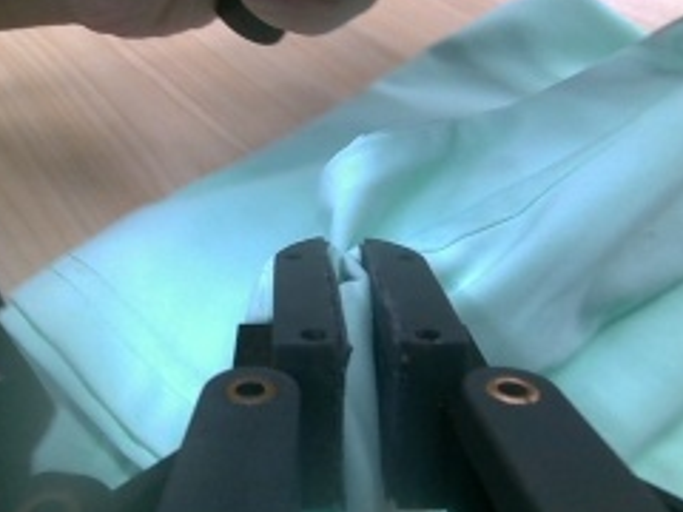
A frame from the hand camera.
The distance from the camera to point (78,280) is 159 millimetres.
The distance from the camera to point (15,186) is 199 millimetres.
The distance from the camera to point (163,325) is 150 millimetres.
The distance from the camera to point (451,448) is 77 millimetres.
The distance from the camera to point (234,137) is 204 millimetres.
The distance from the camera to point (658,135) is 120 millimetres.
